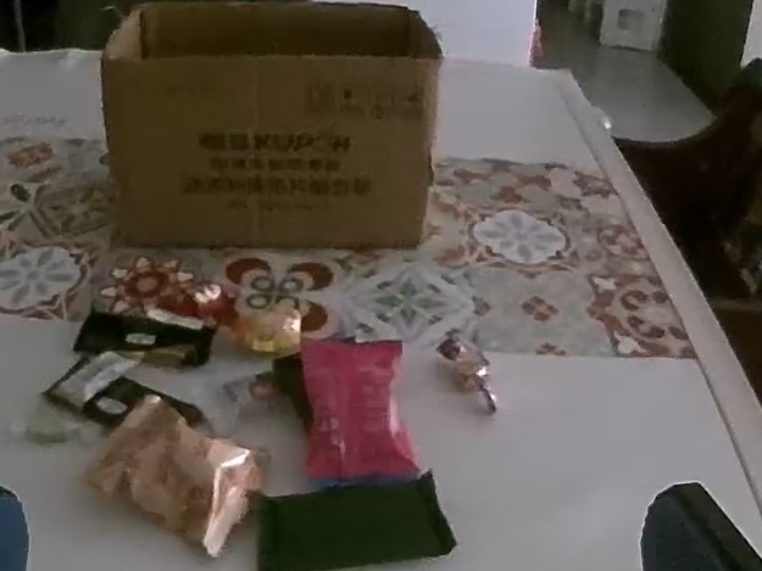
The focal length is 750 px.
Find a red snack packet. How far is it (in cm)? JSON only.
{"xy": [348, 379], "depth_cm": 38.3}
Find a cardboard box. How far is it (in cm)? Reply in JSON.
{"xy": [279, 126], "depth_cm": 49.8}
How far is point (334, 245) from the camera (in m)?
0.56
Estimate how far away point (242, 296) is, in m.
0.51
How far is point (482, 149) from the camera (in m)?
0.72
